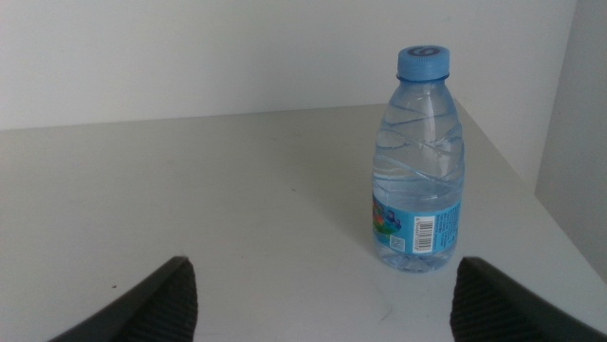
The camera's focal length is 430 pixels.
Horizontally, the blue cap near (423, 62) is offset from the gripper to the right.
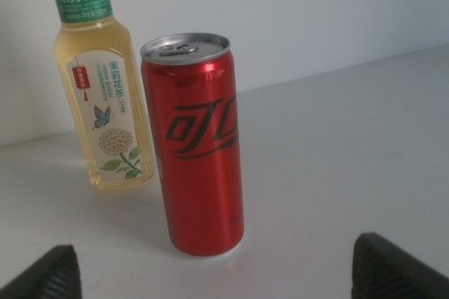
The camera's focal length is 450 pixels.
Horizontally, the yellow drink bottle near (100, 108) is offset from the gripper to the left.
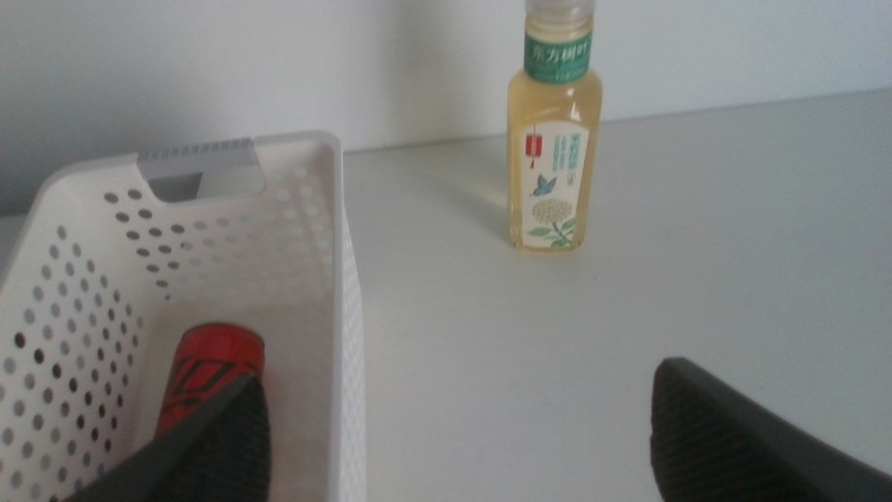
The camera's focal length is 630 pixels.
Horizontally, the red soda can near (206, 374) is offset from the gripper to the left.
